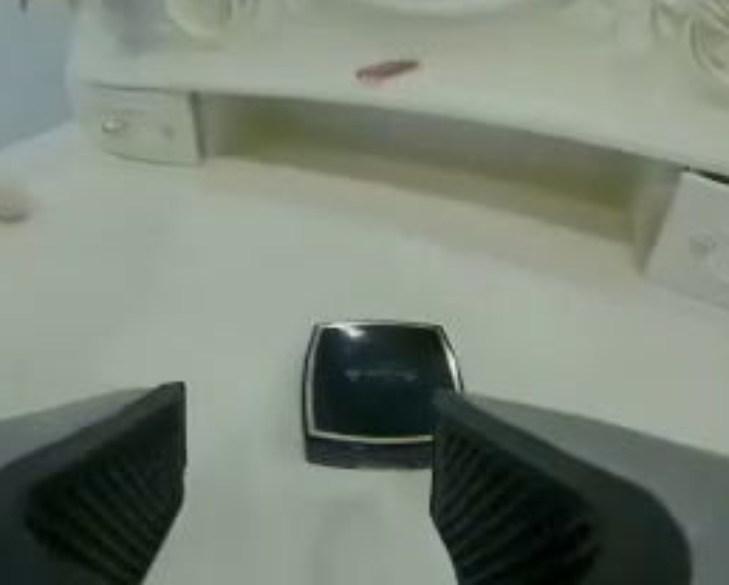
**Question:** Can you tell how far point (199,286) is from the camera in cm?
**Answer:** About 25.5 cm.

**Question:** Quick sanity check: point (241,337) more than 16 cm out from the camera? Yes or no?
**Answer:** Yes.

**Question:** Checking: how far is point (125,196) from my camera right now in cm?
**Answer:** About 33.7 cm.

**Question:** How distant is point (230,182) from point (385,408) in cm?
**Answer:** About 26.8 cm.

